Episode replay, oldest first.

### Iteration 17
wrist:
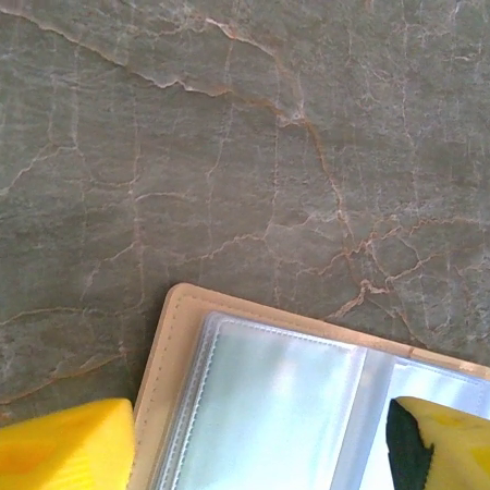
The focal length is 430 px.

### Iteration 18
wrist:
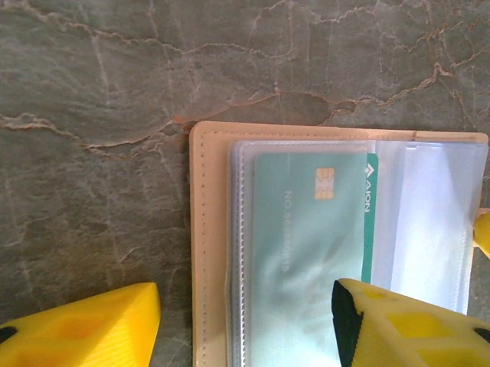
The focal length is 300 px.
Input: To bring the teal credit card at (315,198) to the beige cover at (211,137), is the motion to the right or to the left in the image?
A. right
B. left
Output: B
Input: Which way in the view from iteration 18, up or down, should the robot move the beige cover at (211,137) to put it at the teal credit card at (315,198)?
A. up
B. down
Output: B
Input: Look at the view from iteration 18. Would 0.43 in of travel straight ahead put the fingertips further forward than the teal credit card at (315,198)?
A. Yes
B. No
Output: B
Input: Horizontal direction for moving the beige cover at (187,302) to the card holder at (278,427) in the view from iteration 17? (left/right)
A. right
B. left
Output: A
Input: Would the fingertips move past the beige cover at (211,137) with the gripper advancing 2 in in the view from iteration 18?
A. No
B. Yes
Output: B
